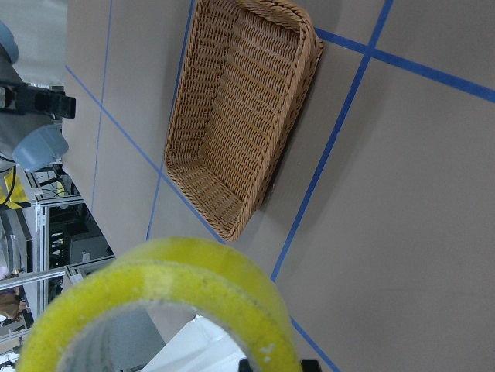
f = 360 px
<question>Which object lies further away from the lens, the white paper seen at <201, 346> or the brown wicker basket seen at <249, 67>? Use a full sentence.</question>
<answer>Of the white paper seen at <201, 346> and the brown wicker basket seen at <249, 67>, the camera is farther from the white paper.</answer>
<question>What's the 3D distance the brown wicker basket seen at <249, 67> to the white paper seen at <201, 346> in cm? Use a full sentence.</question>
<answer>Between the brown wicker basket seen at <249, 67> and the white paper seen at <201, 346>, the distance is 52.3 centimetres.</answer>
